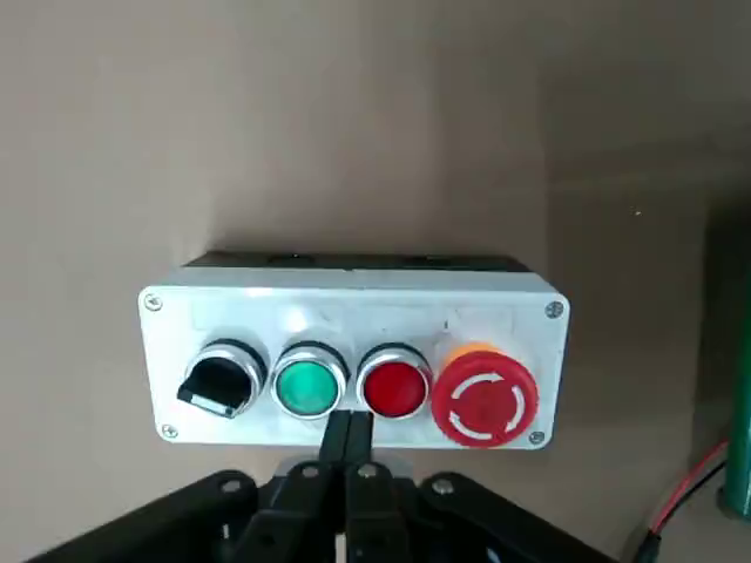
- To decrease the gap between the green button near 306,386 and the red button near 486,399 by moving only the green button near 306,386, do I sweep it right or left in the image?
[1] left [2] right
- 2
- If this image had been mistakenly mirrored left-to-right, on which side of the red button near 486,399 would the green button near 306,386 appear, right or left?
[1] right [2] left
- 1
- Would the control box near 262,345 sit on the left once the photo is rotated through 180 degrees?
[1] yes [2] no
- 2
